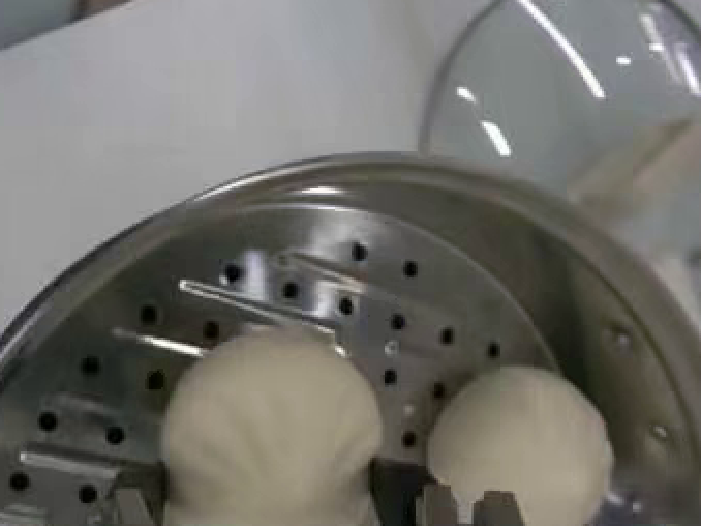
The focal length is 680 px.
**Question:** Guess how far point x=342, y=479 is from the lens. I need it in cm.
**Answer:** I'd estimate 22.6 cm.

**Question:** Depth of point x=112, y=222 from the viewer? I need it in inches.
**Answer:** Depth: 15.4 in.

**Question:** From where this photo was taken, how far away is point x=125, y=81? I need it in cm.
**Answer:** 39.9 cm from the camera.

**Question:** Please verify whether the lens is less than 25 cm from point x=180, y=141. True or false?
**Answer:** false

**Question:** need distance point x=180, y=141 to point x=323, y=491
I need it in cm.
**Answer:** roughly 25.9 cm

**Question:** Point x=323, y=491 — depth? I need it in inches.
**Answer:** About 8.8 in from the camera.

